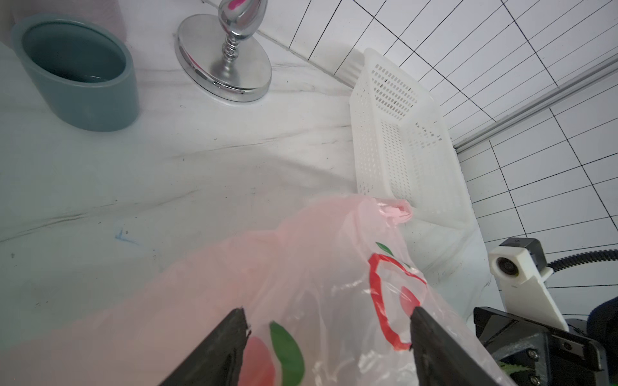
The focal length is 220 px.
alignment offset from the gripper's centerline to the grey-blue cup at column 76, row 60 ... 24 centimeters to the left, 10 centimeters up
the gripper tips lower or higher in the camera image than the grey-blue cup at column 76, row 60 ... lower
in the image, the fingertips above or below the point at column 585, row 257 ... below
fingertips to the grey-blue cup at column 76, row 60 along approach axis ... 18 centimeters
